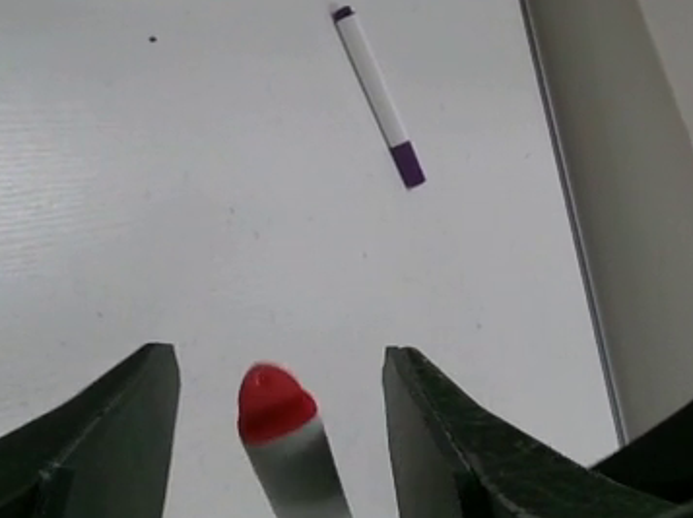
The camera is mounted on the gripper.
Operator: Toward the purple-capped marker at (x=369, y=76), does the red-capped marker at (x=278, y=420) need to move up or down in the image? Format: JSON
Robot: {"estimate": "up"}
Operator: What direction should the gripper shift laterally to get closer to the purple-capped marker at (x=369, y=76)? Format: JSON
Robot: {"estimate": "right"}
Operator: Relative to where the red-capped marker at (x=278, y=420) is, is the purple-capped marker at (x=369, y=76) closer to the lens or farther from it? Format: JSON
Robot: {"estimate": "farther"}
